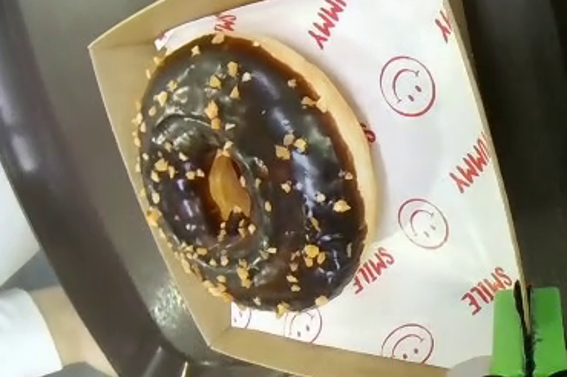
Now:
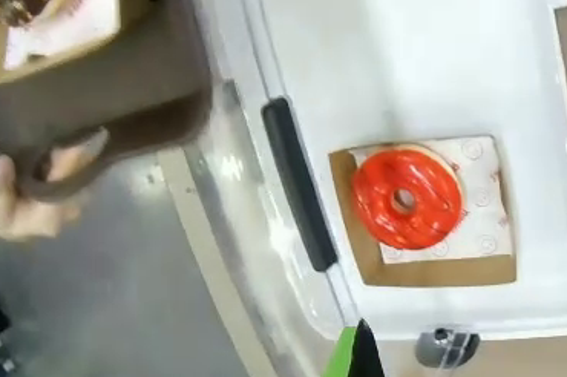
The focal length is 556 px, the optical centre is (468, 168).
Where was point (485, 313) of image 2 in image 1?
out of view
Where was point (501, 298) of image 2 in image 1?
out of view
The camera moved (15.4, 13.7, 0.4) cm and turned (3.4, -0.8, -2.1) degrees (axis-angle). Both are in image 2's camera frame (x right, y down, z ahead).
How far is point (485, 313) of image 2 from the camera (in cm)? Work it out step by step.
Same point in image 1: out of view, so can't triangulate
Estimated depth: about 47.4 cm
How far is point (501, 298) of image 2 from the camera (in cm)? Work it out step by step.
Same point in image 1: out of view, so can't triangulate
Estimated depth: about 47.2 cm
